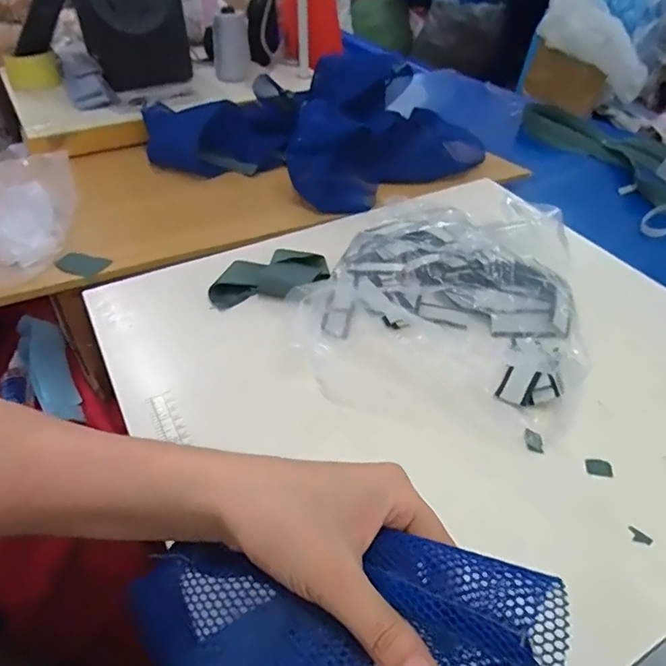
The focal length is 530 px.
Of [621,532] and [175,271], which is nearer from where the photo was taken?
[621,532]

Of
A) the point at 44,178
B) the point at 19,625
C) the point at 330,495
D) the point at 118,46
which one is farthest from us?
the point at 118,46

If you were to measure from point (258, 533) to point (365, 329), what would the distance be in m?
0.28

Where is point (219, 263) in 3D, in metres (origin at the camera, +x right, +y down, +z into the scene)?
(-0.121, -0.074, 0.568)

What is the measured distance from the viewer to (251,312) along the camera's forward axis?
51.4 cm

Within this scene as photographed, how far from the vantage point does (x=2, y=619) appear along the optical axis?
53.7 centimetres

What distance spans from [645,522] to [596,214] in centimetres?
58.6

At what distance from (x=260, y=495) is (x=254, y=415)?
200 millimetres

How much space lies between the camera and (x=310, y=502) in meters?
0.24

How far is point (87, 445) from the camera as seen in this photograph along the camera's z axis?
25.8 centimetres

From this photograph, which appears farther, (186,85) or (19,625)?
(186,85)

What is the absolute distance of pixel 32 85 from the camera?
3.164ft

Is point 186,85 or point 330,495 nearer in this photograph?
point 330,495

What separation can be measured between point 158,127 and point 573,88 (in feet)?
5.68

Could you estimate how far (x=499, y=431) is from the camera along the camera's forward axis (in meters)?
0.42

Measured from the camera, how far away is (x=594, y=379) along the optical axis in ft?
1.46

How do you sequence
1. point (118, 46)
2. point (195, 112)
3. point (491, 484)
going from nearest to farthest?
point (491, 484), point (195, 112), point (118, 46)

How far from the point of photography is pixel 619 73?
178.9 cm

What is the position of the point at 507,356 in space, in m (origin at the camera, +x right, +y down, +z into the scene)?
(0.151, 0.020, 0.461)

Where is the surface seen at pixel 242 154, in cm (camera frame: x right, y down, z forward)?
(-13.6, -26.7, 79.9)

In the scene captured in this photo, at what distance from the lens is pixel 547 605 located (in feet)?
0.72

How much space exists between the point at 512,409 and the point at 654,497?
111 mm

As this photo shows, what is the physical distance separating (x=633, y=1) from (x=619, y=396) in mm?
2073
